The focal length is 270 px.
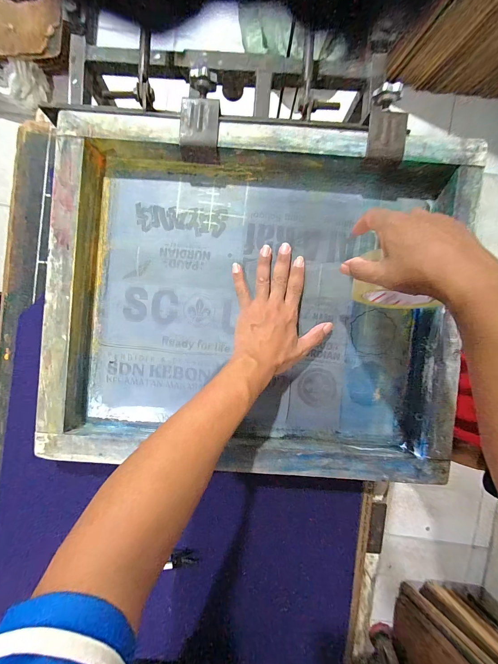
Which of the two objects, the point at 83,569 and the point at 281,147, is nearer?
the point at 83,569

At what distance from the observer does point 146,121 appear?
36.2cm

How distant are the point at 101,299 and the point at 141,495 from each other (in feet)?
0.97

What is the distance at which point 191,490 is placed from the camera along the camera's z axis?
22.6 centimetres

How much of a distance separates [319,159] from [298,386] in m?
0.33

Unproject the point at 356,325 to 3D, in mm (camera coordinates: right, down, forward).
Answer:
(162, -8, 415)

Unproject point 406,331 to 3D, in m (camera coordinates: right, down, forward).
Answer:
(0.238, 0.001, 0.418)

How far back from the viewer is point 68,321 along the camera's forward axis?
352 millimetres

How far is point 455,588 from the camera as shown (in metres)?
1.24

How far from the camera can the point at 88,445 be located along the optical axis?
0.35 metres

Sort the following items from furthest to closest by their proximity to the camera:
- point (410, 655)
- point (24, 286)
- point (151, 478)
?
point (410, 655)
point (24, 286)
point (151, 478)

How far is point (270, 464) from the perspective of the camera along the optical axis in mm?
362

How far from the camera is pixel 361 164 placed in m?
0.39

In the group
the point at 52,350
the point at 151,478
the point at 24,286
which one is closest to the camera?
the point at 151,478

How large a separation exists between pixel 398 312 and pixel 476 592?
1.69 metres

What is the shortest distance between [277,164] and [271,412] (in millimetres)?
364

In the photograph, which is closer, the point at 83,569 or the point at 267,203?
the point at 83,569

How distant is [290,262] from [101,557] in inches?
15.01

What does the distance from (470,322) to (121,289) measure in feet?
1.35

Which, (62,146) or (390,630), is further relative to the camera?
(390,630)

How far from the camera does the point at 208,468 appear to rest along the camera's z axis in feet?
0.80

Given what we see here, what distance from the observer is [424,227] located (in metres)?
0.26

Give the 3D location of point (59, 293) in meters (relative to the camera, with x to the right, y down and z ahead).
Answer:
(-0.260, -0.051, 0.353)
